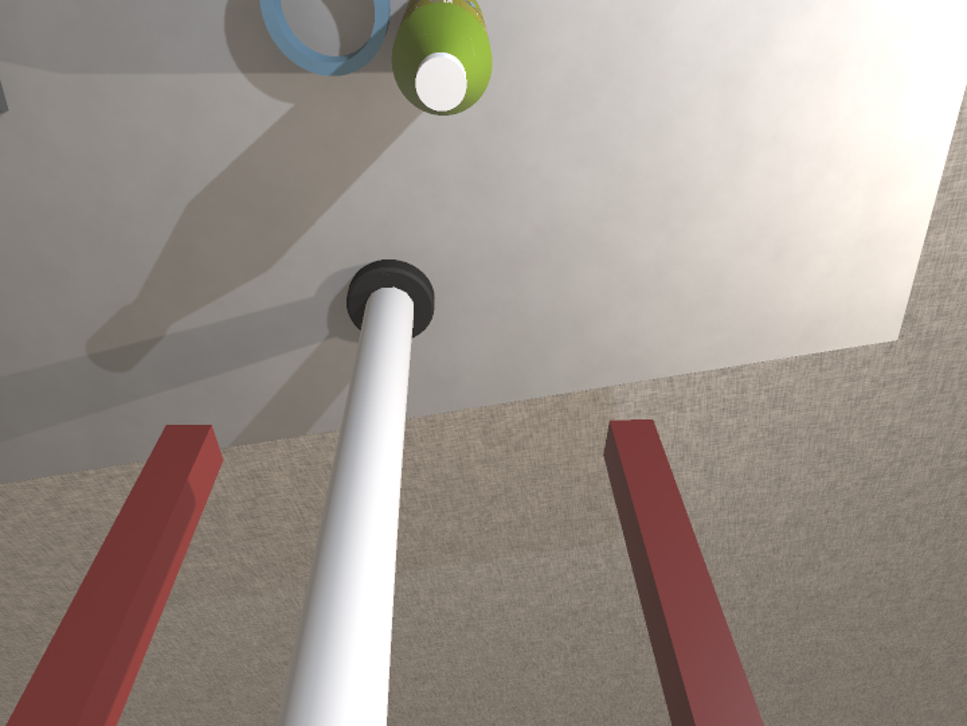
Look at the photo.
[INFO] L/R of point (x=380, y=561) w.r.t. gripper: left
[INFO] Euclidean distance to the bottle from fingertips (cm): 32.0
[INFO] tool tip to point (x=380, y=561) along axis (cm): 12.0
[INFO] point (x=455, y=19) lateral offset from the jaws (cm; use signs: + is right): +0.9
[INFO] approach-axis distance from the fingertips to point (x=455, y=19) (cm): 34.6
